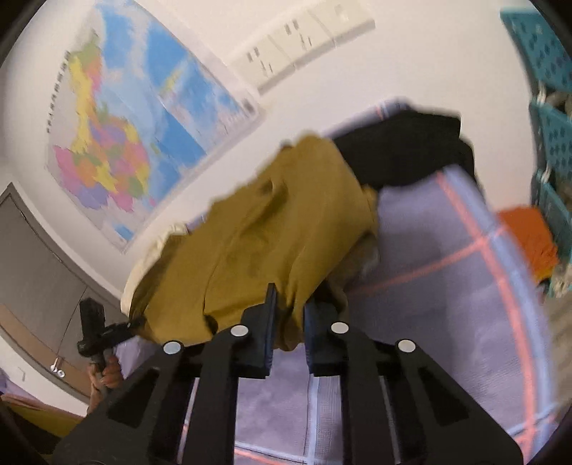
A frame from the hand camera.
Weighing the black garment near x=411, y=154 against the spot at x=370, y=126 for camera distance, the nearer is the black garment near x=411, y=154.
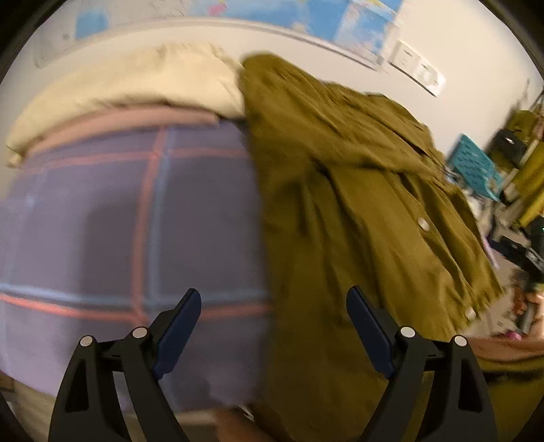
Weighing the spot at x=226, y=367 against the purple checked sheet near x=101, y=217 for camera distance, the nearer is the spot at x=226, y=367.
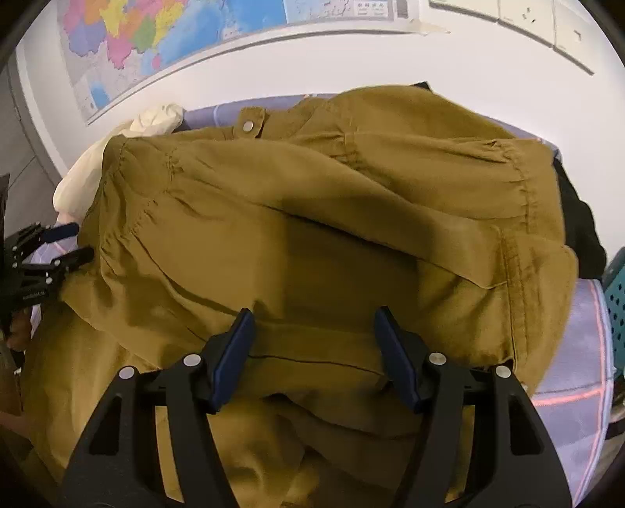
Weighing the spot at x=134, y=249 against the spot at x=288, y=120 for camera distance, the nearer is the spot at x=134, y=249.
